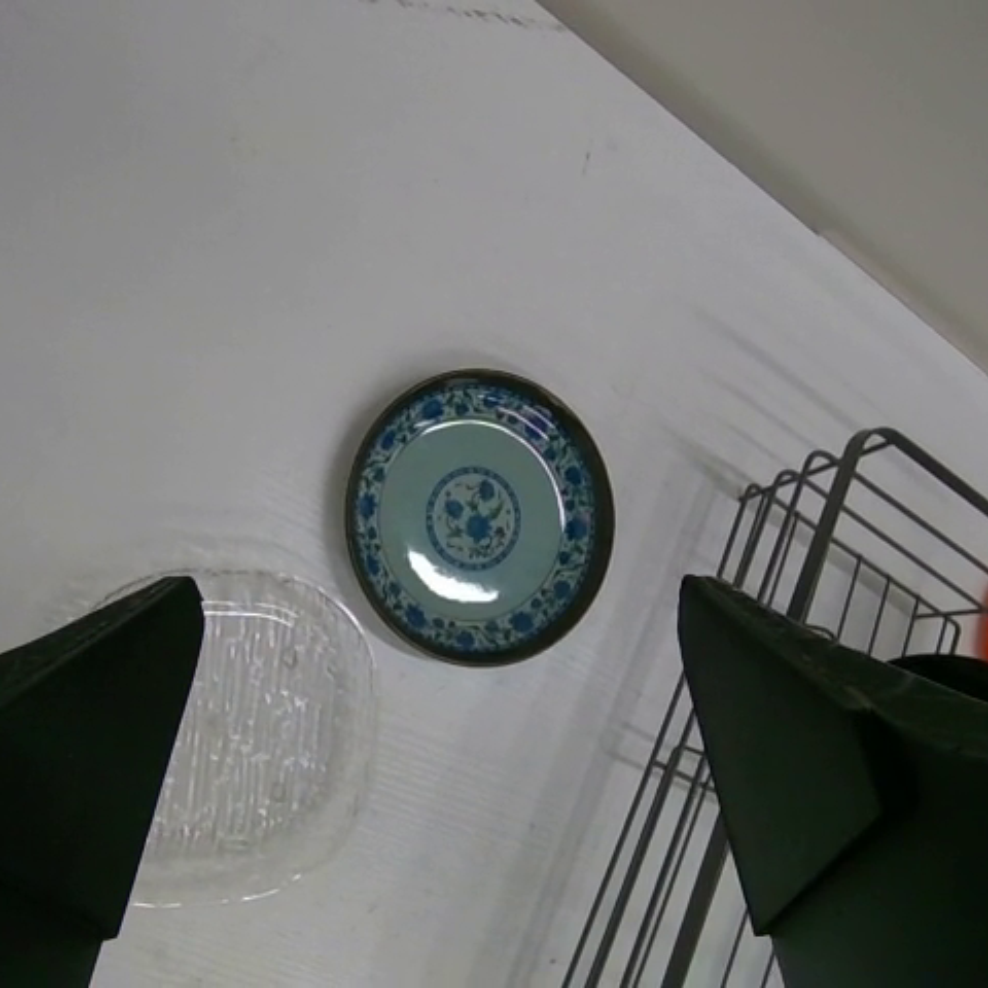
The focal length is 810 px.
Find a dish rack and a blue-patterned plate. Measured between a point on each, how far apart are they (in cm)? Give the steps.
Dish rack: at (900, 577), depth ≈ 55.1 cm
Blue-patterned plate: at (480, 505), depth ≈ 41.9 cm
Gap in the image plane ≈ 29.6 cm
Depth gap = 55.1 - 41.9 = 13.2 cm
Distance = sqrt(gap in the image plane^2 + depth gap^2) = sqrt(29.6^2 + 13.2^2) = 32.4 cm
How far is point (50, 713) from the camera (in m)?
0.10
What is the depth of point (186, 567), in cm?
36.1
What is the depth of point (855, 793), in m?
0.08
